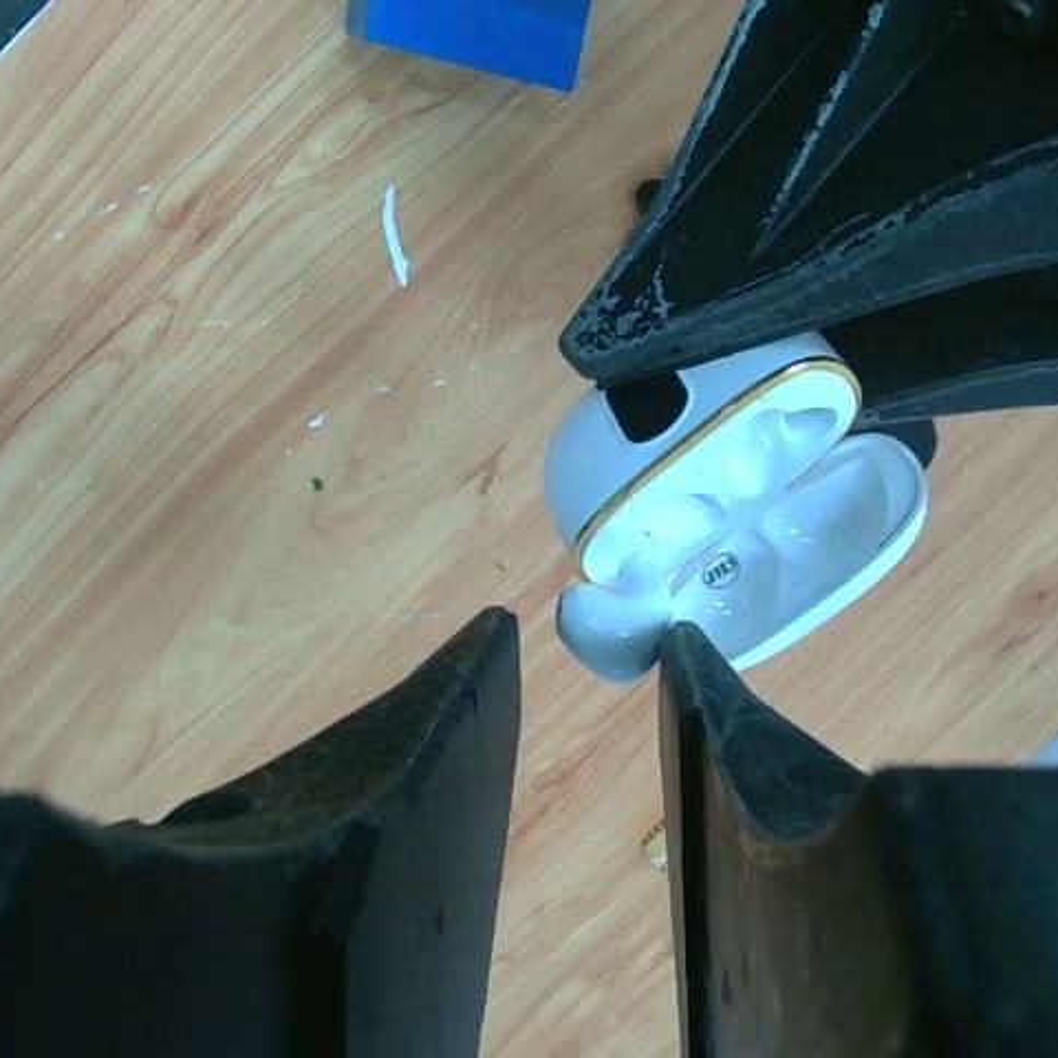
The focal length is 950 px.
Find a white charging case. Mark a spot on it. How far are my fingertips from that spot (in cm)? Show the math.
Where the fingertips would meet: pixel (585, 638), depth ≈ 14.9 cm
White charging case: pixel (739, 519), depth ≈ 15.3 cm
Ahead = object depth - fingertip depth = 15.3 - 14.9 = 0.4 cm
Right of the fingertips ≈ 2.5 cm
Down from the fingertips ≈ -1.9 cm
Distance = √(ahead² + right² + down²) = √(0.4² + 2.5² + (-1.9)²) = 3.2 cm
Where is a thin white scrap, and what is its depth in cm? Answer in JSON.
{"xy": [389, 221], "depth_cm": 31.8}
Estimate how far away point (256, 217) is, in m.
0.300
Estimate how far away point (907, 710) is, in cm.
59.2
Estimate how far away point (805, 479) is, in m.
0.154
